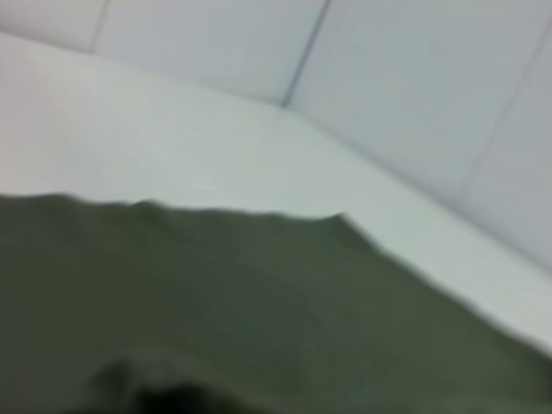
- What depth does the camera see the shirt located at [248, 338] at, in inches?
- 17.3 inches from the camera.
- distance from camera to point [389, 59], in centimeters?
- 117.4 centimeters from the camera.
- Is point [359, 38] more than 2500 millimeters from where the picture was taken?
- no
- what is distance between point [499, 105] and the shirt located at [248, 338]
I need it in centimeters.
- Roughly 71.7 centimeters.
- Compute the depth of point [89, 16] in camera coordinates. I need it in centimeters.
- It's roughly 101.4 centimeters from the lens.
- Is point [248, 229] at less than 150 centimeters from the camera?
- yes
